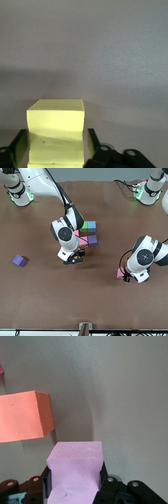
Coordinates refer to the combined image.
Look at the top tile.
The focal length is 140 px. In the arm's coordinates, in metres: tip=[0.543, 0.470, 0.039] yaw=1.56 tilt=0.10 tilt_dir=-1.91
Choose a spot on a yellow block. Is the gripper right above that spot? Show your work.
Yellow block: pixel (55, 119)
Where the gripper would land: (57, 133)
Gap right in the picture ~ 0.003 m
Gap up in the picture ~ 0.027 m
Picture right, in the arm's axes = (cos(yaw), sin(yaw)) = (cos(1.56), sin(1.56)) = (0.011, 1.000)
Picture up, in the arm's axes = (-sin(yaw), cos(yaw)) = (-1.000, 0.011)
Move = gap right * picture right + gap up * picture up = 0.003 * (0.011, 1.000) + 0.027 * (-1.000, 0.011) = (-0.027, 0.003) m
New position = tip + move = (0.543, 0.470) + (-0.027, 0.003) = (0.516, 0.473) m
Length of the move = sqrt((-0.027)**2 + 0.003**2) = 0.027 m
Lined up (within 0.02 m)? 0.027 >= 0.02, so no
